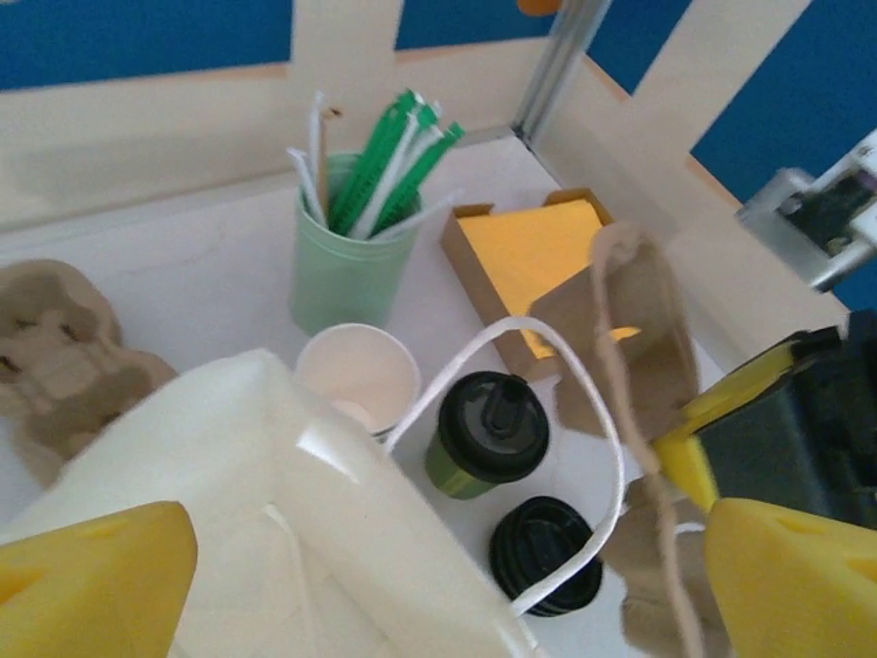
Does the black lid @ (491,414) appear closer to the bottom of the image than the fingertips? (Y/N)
N
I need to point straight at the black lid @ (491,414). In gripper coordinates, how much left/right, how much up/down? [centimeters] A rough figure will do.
Right: 3 cm, then down: 16 cm
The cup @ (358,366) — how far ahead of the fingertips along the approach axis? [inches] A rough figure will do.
11 in
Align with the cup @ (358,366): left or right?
Left
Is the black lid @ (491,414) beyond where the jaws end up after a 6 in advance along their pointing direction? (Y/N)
Y
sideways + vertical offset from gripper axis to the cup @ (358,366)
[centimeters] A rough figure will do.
Left: 6 cm, then down: 13 cm
